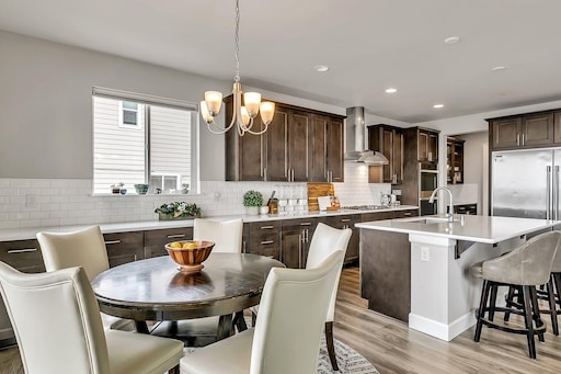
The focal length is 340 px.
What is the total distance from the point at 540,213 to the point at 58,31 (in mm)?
6437

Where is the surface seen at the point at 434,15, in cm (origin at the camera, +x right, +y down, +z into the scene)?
(124, -138, 273)

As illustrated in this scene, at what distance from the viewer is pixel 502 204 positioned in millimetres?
5426

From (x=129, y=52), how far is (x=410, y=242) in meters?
3.35

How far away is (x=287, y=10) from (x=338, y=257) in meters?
2.07

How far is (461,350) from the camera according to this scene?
102 inches

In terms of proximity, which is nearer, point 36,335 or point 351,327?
point 36,335

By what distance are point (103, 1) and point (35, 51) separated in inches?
47.3

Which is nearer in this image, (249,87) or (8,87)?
(8,87)

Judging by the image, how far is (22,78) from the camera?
10.6 ft

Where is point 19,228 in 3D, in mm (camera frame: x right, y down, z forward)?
(-2322, 372, 3143)

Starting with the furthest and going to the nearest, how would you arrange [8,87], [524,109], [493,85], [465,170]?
[465,170] → [524,109] → [493,85] → [8,87]

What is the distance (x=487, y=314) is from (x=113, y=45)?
450 cm

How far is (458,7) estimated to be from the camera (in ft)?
8.50

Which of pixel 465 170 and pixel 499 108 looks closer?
pixel 499 108

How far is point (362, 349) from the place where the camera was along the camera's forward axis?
2.63 meters

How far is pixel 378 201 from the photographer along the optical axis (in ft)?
22.1

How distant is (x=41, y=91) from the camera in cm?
333

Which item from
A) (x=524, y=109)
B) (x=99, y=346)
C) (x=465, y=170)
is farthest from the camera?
(x=465, y=170)

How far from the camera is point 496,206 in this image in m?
5.49

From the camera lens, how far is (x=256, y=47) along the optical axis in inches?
135

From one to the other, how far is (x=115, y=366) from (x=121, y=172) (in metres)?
2.72

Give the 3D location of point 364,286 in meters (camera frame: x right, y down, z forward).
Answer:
(0.87, 1.03, 3.51)
